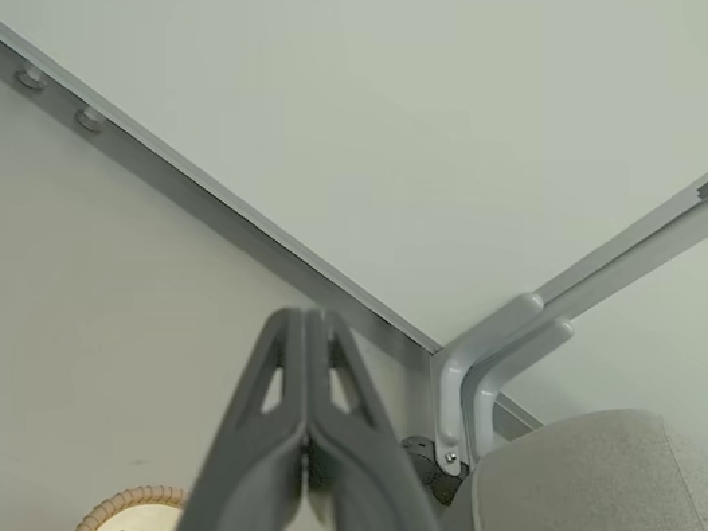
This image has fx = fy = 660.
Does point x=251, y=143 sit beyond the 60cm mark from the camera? yes
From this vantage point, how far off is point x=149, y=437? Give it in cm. 63.1cm
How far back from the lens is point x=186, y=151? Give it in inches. 31.7in
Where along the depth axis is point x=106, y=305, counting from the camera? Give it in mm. 688mm
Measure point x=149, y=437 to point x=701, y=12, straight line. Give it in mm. 693mm
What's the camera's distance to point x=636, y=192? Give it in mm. 819mm
